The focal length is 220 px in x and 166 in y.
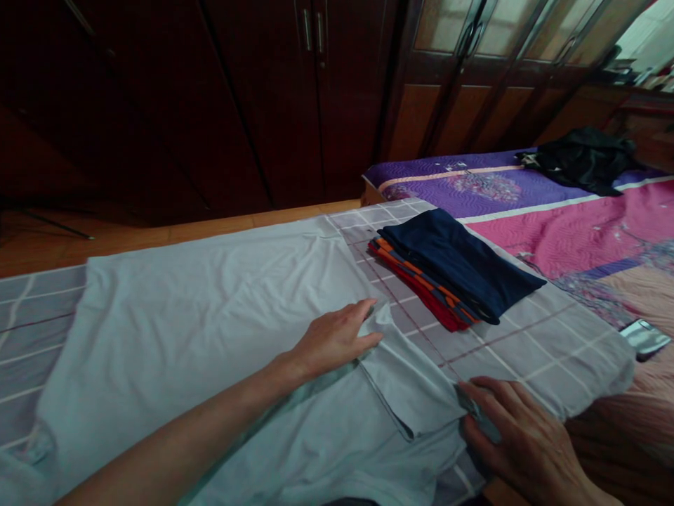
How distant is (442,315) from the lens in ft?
1.07

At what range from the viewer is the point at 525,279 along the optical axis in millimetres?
344

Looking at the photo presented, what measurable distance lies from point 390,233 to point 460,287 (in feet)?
0.56

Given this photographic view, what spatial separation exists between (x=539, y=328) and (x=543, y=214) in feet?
2.69

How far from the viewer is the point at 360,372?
28.6 centimetres

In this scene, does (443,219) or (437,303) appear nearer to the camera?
(437,303)

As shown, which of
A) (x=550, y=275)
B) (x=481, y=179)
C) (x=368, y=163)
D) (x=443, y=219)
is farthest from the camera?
(x=368, y=163)

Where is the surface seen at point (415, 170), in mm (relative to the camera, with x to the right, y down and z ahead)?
(392, -546, 1042)

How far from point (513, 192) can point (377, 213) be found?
84.6 centimetres

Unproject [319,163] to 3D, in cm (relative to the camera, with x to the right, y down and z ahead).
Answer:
(-10.5, -74.8, 139.5)

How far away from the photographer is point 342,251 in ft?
1.43

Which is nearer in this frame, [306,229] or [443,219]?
[443,219]

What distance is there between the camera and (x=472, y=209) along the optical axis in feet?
2.72

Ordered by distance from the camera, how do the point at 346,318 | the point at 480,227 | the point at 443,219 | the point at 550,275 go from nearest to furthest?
1. the point at 346,318
2. the point at 443,219
3. the point at 550,275
4. the point at 480,227

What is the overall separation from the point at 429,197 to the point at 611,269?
2.244ft

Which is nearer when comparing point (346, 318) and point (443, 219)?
point (346, 318)

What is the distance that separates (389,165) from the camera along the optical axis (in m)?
1.08

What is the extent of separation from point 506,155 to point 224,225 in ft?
6.15

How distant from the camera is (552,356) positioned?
288 millimetres

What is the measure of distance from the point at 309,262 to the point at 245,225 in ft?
4.30

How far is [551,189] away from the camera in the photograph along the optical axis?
3.126 ft

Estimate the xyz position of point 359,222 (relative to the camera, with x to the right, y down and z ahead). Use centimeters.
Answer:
(5.4, -9.3, 50.4)

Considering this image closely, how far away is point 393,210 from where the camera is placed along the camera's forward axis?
0.54 metres
